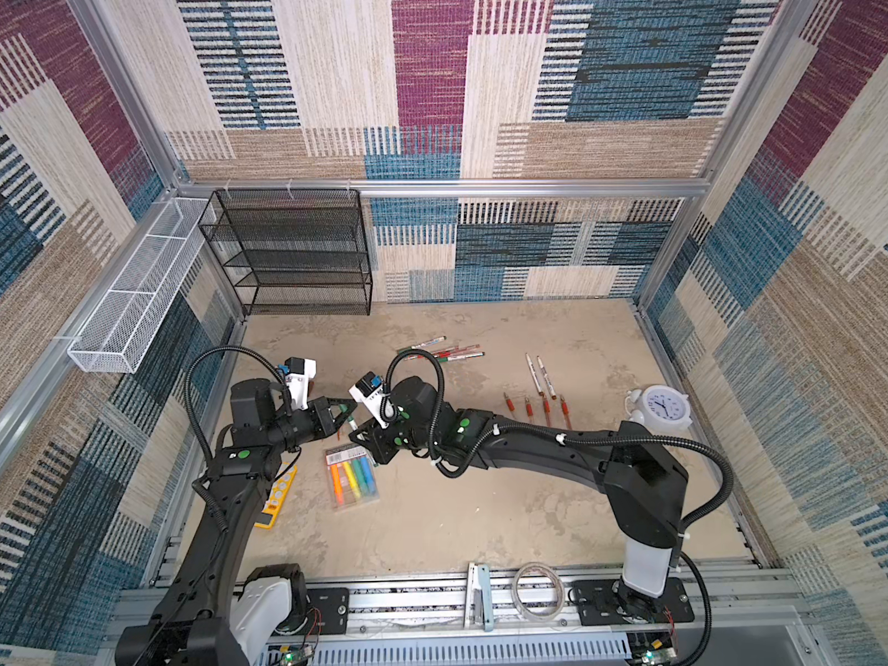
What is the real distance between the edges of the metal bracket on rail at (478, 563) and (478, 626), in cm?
9.7
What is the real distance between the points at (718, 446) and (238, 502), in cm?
100.6
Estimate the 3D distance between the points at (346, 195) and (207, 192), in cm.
30.7
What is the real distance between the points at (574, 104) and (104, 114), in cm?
87.7
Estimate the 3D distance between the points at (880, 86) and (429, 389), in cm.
77.5
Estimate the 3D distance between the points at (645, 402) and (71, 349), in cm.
110.3
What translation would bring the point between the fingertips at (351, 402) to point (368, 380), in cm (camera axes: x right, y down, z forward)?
4.4, -4.9, -9.0
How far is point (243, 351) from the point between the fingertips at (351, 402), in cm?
21.5
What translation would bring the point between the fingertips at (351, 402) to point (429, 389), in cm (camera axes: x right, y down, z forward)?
14.5, -4.2, -16.2
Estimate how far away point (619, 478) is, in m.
0.458
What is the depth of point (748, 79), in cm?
80.6
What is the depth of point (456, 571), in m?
0.800
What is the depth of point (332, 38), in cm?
73.9
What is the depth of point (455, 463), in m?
0.623
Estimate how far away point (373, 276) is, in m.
1.165
